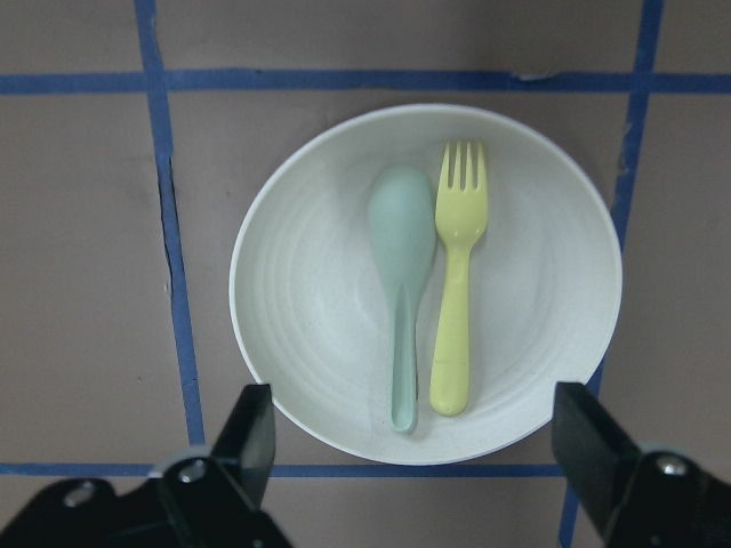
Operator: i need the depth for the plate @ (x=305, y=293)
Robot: 29.7 cm, roughly.
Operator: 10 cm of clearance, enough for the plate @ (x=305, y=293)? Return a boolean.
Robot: False
